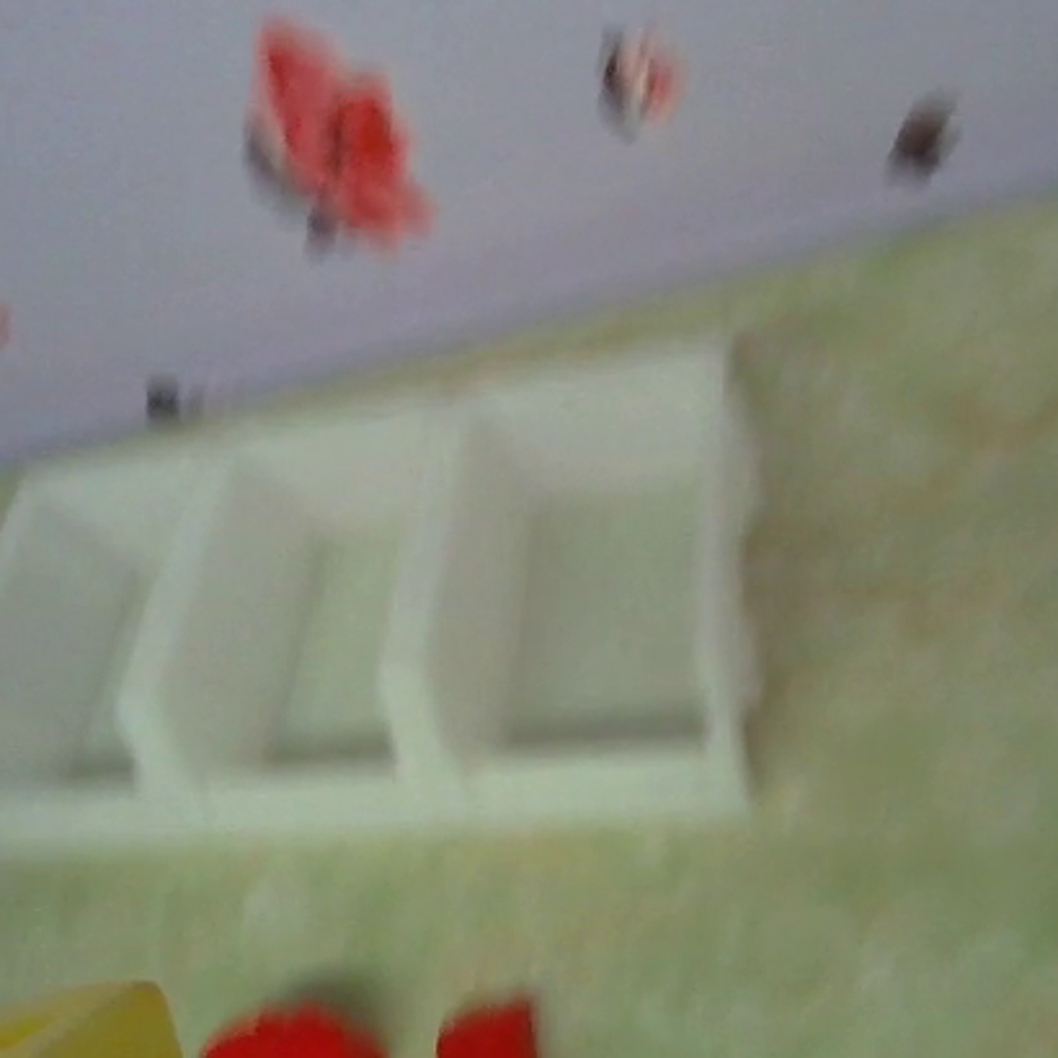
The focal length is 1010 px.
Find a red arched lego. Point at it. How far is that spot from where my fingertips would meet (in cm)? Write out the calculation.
Where the fingertips would meet: at (666, 1014), depth ≈ 9.3 cm
Red arched lego: at (298, 1046), depth ≈ 36.0 cm
Forward = object depth - fingertip depth = 36.0 - 9.3 = 26.7 cm
Right of the fingertips ≈ -12.8 cm
Down from the fingertips ≈ 11.7 cm
Distance = √(forward² + right² + down²) = √(26.7² + (-12.8)² + 11.7²) = 31.8 cm
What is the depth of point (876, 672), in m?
0.40
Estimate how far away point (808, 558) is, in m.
0.43
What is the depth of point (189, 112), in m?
0.48
